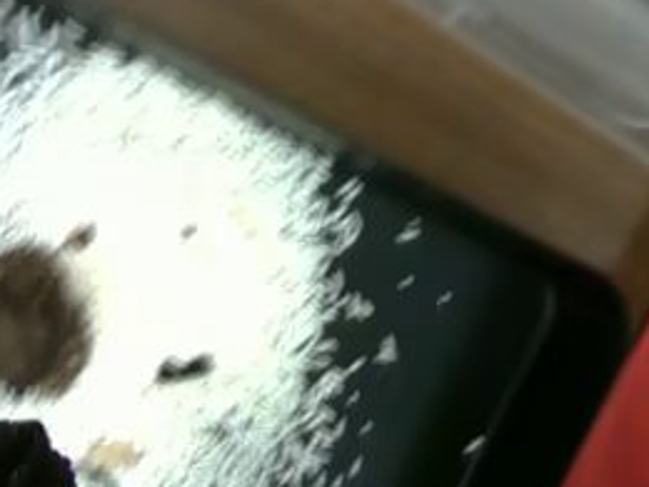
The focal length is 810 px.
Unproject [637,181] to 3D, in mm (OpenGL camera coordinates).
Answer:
(119, 23, -293)

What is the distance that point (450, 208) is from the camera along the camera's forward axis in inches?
10.77

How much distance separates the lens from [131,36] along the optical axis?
0.818 ft

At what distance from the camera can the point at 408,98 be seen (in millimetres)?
272

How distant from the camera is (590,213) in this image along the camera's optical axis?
29.2 cm

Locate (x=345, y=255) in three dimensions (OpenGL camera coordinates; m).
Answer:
(0.008, -0.004, -0.275)

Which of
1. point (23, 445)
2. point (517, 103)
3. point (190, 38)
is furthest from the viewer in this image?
point (517, 103)

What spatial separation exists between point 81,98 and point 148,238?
46mm

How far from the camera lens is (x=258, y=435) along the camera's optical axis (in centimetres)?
28.1

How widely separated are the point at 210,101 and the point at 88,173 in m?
0.042

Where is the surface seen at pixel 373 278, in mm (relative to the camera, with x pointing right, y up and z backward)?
(17, -12, -278)

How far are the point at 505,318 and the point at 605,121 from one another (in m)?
0.081

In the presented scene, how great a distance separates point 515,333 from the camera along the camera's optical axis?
11.48 inches

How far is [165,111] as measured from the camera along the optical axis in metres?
0.256

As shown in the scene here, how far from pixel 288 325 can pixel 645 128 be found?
0.147 m

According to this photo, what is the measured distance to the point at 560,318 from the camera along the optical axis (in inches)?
11.33

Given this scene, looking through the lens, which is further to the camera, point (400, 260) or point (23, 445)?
point (400, 260)

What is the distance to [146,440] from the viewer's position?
27.4 centimetres

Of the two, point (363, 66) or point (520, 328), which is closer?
point (363, 66)

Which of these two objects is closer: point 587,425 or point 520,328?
point 587,425

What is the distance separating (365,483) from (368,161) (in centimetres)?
11.3

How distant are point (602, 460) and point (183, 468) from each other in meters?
0.156

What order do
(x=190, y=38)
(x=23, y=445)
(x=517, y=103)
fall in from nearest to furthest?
(x=23, y=445)
(x=190, y=38)
(x=517, y=103)
